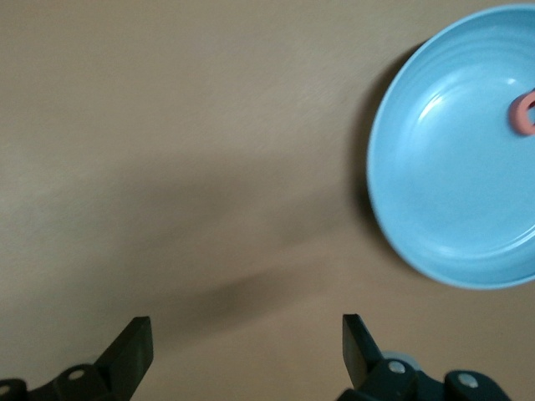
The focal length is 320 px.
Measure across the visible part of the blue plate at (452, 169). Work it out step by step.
Real size ≈ 18.0 cm
Edges: (451, 25), (451, 284)
Size in pixels = 284 - 25 = 259 px
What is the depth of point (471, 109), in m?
0.241
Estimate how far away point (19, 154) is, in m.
0.231
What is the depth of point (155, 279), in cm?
25.1
